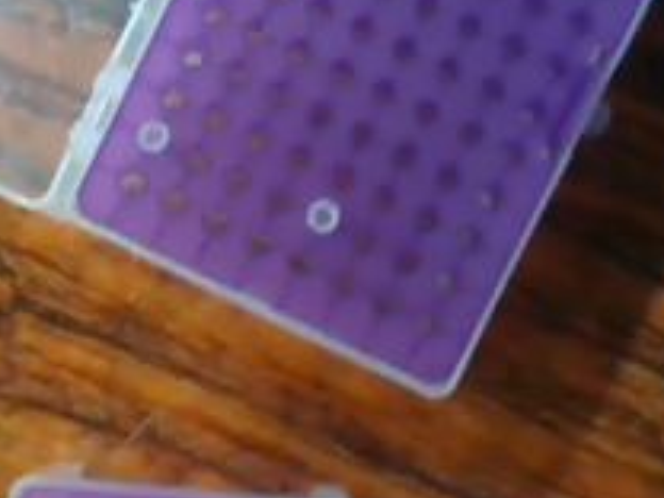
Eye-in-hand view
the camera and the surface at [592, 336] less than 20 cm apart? Nope
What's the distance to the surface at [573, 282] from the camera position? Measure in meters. 0.322 m
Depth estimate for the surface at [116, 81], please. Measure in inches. 10.8 in
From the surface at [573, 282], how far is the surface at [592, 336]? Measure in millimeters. 13 mm
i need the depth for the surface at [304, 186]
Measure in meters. 0.275 m
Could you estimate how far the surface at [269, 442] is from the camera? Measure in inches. 12.4 in
